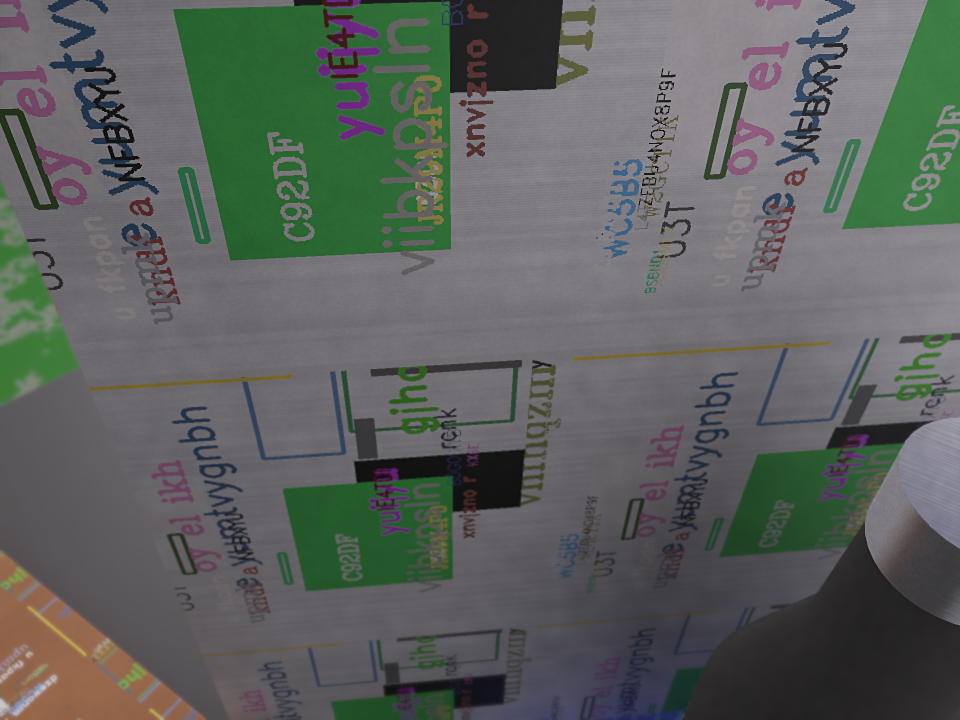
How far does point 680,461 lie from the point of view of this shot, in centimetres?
23.7 centimetres
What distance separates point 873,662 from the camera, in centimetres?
16.2 centimetres
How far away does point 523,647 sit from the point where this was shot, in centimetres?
30.1 centimetres
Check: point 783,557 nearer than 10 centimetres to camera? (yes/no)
no
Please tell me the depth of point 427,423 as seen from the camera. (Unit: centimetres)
21.5 centimetres
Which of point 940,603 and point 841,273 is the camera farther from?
point 841,273
